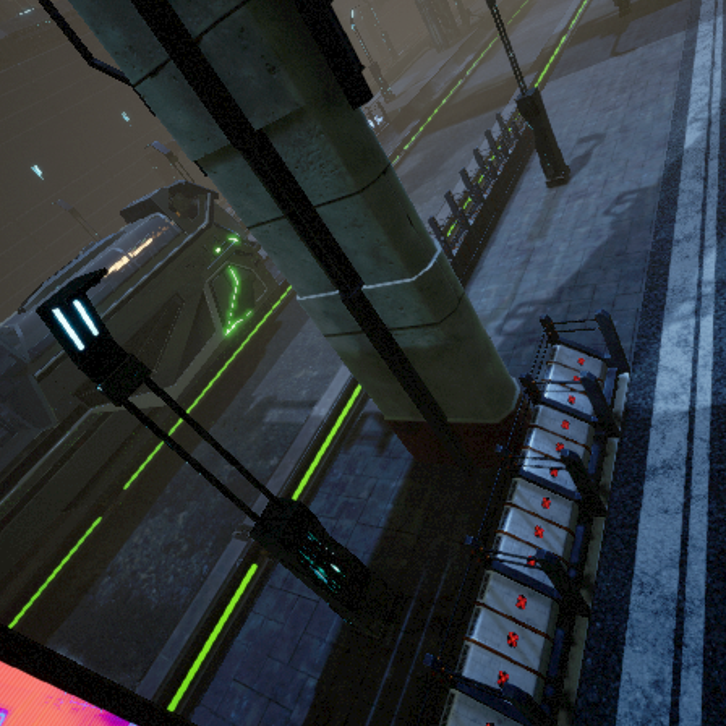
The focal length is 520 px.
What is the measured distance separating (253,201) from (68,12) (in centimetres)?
3456

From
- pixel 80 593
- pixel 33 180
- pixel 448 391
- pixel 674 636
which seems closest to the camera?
pixel 674 636

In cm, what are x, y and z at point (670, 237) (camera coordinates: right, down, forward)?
(588, -241, 931)

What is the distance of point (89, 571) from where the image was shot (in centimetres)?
1381

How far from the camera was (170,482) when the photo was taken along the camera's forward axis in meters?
14.8

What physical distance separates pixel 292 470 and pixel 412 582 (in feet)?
14.4

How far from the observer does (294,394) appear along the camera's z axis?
14.7 meters

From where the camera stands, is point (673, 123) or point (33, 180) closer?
point (673, 123)

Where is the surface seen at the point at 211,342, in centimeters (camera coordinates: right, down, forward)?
(-457, -70, 1625)

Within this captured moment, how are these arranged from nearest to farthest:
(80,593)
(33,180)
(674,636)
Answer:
(674,636), (80,593), (33,180)

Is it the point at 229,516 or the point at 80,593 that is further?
the point at 80,593

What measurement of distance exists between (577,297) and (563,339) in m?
2.16

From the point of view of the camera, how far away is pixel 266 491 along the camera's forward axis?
5.72 metres

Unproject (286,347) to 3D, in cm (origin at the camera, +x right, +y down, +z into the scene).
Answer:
(-243, -58, 1703)

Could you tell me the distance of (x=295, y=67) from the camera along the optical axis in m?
4.33

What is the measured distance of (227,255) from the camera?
16.3 meters

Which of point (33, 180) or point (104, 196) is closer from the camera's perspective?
point (33, 180)

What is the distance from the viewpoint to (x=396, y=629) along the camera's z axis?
701cm

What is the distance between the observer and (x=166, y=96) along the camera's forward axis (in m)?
5.18

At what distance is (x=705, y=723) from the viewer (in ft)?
15.5

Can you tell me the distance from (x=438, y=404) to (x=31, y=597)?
485 inches

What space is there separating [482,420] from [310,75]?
15.3 feet

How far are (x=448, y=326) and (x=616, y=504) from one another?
10.3ft
